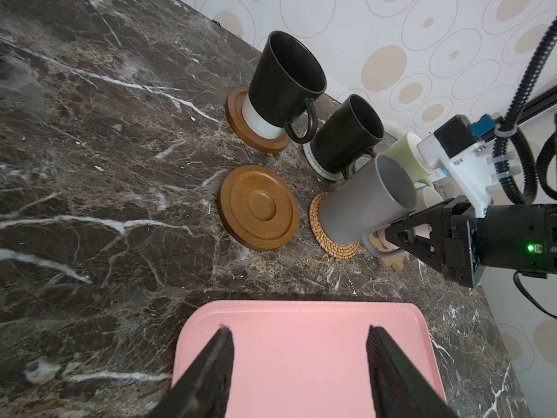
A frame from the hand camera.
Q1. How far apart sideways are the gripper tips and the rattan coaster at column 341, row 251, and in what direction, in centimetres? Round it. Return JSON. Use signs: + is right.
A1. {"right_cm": 7}

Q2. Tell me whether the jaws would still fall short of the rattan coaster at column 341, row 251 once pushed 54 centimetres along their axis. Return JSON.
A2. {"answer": false}

